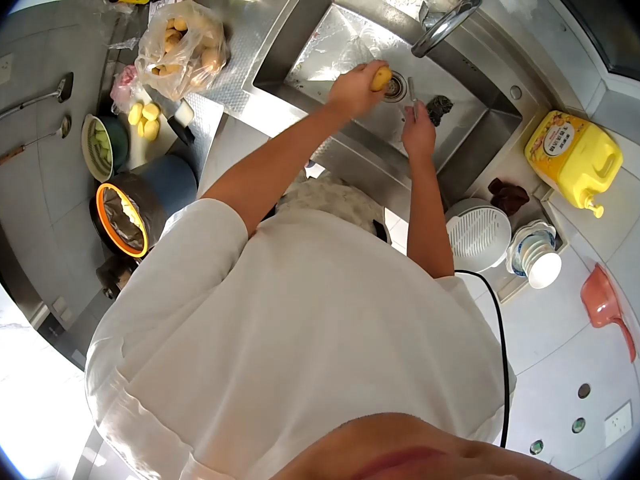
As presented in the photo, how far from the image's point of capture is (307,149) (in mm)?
380

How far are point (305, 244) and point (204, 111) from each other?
1.783 ft

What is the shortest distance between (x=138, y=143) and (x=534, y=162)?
1217 millimetres

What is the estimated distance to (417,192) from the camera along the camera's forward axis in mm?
478

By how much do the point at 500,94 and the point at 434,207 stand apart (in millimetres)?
389

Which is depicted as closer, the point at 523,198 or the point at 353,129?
the point at 523,198

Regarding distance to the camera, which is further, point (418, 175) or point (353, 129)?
point (353, 129)

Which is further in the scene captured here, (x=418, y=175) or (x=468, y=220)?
(x=468, y=220)

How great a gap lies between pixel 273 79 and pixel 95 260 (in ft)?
3.879

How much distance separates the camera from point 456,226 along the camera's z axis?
62.3cm

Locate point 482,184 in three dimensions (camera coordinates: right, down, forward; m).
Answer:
(0.446, -0.150, 0.559)

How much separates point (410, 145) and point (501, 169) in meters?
0.310

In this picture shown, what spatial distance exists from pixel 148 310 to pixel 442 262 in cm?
47.3

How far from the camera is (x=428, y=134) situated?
44.7 centimetres

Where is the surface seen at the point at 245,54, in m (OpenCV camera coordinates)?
(-0.187, -0.469, 0.473)

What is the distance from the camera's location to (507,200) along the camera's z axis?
52.7cm

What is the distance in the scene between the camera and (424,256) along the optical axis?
45.2 centimetres

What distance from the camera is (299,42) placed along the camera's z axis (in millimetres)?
546

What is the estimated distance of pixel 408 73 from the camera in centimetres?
59.1

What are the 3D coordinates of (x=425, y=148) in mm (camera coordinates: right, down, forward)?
(219, -188, 453)

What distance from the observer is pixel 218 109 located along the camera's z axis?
1.870 feet
